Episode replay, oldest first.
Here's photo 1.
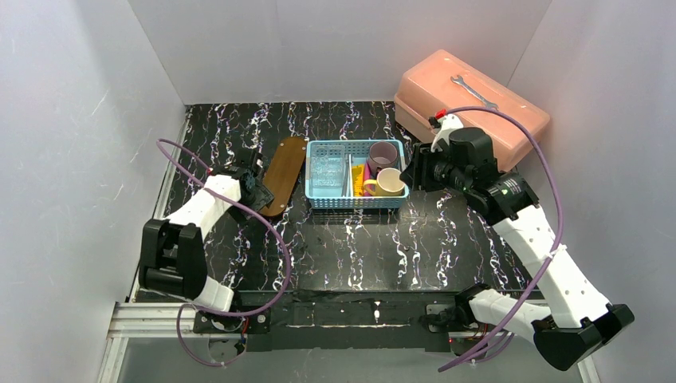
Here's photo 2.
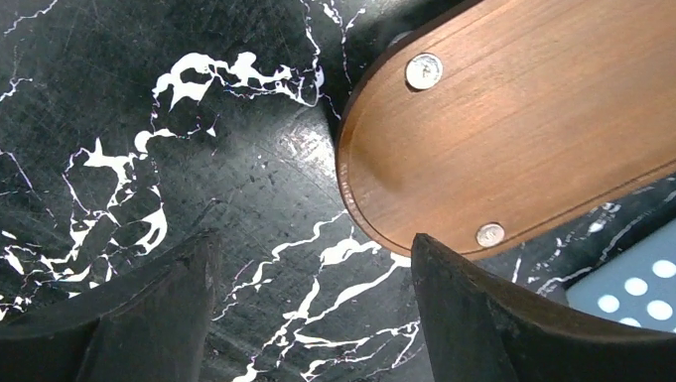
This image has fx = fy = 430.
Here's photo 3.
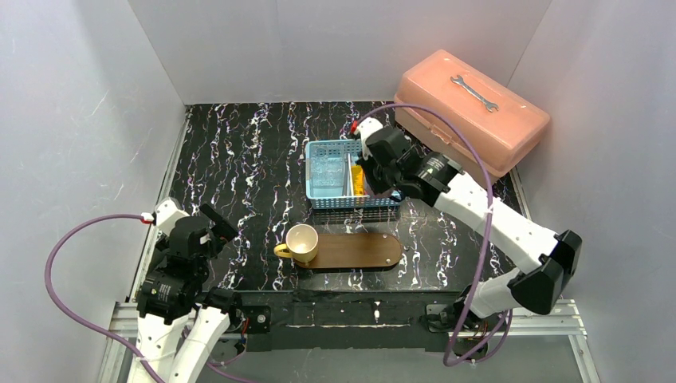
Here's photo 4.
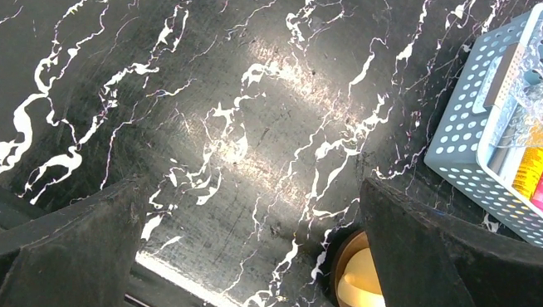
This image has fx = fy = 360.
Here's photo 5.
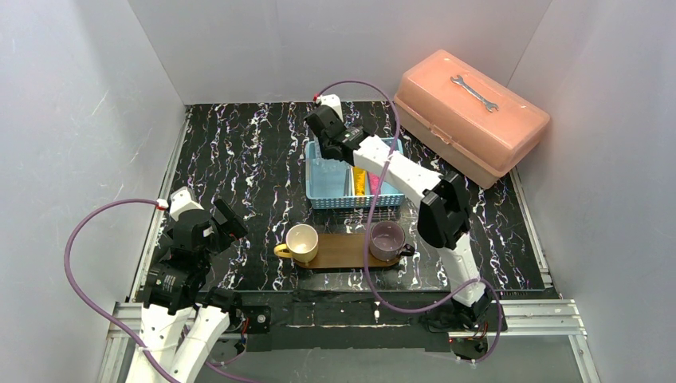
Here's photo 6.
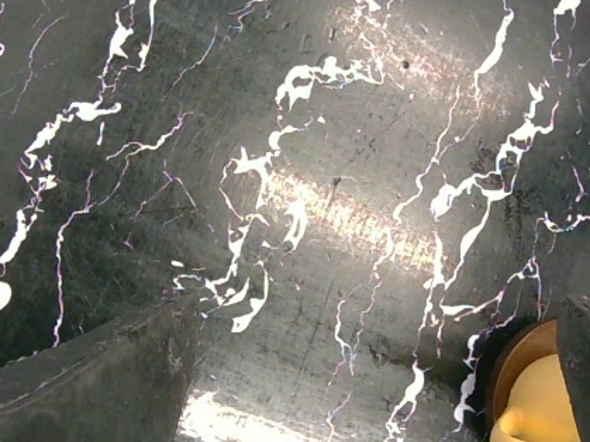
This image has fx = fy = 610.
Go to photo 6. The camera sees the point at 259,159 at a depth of 332mm.
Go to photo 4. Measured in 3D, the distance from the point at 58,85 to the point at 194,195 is 148mm.
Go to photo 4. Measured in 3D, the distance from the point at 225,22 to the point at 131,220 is 262mm.
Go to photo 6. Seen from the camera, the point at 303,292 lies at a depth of 333mm.
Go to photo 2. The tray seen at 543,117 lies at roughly 157mm from the camera.
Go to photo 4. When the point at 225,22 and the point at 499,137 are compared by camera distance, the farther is the point at 499,137.
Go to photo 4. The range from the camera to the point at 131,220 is 130mm.
